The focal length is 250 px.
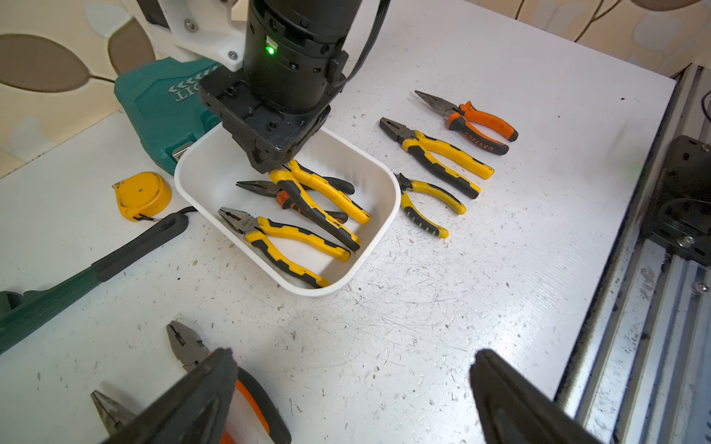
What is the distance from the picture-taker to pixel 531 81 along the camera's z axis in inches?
17.18

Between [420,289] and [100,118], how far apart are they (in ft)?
1.921

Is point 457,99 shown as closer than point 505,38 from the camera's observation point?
Yes

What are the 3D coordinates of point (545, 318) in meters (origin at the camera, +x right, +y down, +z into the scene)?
(0.208, 0.101, 0.270)

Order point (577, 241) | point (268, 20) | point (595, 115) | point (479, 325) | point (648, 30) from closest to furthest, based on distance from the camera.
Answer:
1. point (268, 20)
2. point (479, 325)
3. point (577, 241)
4. point (595, 115)
5. point (648, 30)

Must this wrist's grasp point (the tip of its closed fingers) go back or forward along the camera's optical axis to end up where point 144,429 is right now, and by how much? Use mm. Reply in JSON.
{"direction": "back", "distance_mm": 37}

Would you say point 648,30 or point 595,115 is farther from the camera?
point 648,30

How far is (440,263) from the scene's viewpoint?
29.7cm

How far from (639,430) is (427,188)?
293mm

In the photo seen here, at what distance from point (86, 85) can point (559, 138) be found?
750 millimetres

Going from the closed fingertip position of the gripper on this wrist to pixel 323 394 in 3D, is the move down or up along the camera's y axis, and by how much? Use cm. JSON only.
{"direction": "down", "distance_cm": 10.9}

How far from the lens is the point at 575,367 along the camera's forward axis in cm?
24.9

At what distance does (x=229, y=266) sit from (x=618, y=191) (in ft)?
1.710

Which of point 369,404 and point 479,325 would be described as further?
point 479,325

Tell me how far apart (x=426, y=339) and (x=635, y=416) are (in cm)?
19.5

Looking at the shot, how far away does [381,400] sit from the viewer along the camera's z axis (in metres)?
0.240

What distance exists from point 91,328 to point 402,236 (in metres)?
0.363

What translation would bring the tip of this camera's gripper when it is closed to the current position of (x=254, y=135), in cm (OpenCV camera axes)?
(-7.0, -10.5, 7.8)

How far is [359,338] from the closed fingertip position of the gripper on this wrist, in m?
0.181

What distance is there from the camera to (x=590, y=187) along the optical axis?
1.117ft

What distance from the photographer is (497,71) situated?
0.450 meters

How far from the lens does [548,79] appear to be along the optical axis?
0.437 m

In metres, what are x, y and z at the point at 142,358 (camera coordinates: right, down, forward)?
(-0.222, 0.135, 0.258)

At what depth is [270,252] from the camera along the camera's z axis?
288 millimetres

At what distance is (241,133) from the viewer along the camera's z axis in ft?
0.587

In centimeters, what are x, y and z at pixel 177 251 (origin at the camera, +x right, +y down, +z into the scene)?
(-22.0, 3.7, 30.8)

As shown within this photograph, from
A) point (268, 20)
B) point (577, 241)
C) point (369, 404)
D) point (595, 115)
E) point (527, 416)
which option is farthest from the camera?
point (595, 115)
